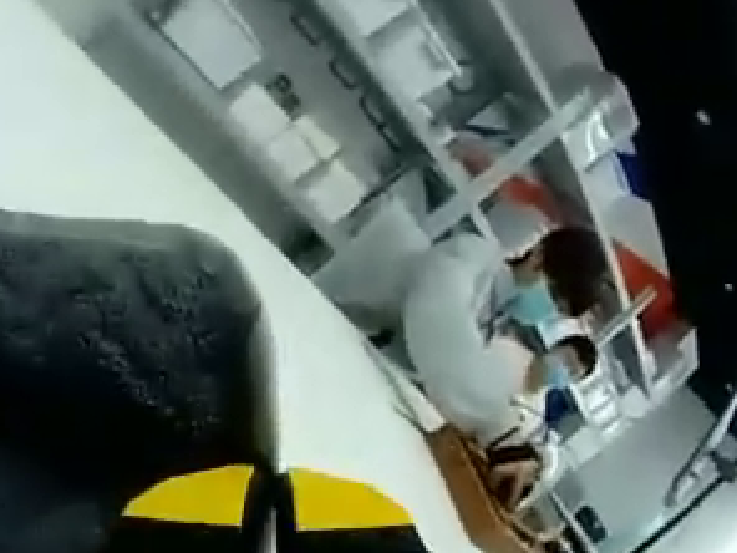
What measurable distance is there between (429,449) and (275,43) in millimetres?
1990

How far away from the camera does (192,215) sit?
0.630 m

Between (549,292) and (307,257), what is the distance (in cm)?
176.5

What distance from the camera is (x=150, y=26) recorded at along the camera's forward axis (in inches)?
65.81

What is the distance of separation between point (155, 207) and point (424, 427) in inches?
26.48

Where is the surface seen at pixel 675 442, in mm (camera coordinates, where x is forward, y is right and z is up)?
(4900, 3462, -1837)

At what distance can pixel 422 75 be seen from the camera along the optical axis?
1.928m

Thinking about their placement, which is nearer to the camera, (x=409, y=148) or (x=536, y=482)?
(x=536, y=482)

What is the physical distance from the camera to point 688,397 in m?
5.157

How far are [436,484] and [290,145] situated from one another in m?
1.692

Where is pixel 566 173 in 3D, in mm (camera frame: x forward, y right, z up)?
(2565, 1041, 501)

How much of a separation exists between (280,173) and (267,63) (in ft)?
2.041

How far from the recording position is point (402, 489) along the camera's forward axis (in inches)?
25.30

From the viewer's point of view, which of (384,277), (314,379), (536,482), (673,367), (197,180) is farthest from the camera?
(673,367)

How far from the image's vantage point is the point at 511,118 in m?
2.834

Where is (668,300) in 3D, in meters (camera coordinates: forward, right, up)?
(4.378, 2.840, -0.276)

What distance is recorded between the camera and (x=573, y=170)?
8.008 feet

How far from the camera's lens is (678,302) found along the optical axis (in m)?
4.422

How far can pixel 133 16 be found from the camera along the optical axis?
5.019 ft

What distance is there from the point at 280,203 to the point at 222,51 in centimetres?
89.7

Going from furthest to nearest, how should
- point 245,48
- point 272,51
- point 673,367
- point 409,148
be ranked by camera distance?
point 673,367, point 409,148, point 272,51, point 245,48

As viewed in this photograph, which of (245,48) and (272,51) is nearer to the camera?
(245,48)
